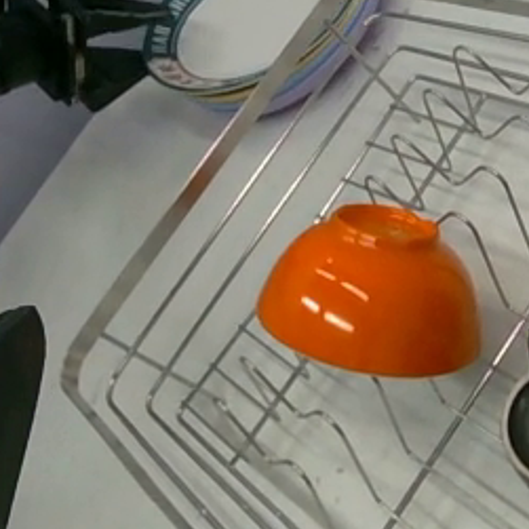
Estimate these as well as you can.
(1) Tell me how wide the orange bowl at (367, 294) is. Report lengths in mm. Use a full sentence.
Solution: The width of the orange bowl at (367, 294) is 102 millimetres.
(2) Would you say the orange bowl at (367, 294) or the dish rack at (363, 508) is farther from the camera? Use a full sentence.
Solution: Of the two, the orange bowl at (367, 294) and the dish rack at (363, 508), the farther is the dish rack.
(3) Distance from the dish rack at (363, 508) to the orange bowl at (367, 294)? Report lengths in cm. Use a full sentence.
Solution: Measured in 3D, the distance from the orange bowl at (367, 294) to the dish rack at (363, 508) is 14.0 centimetres.
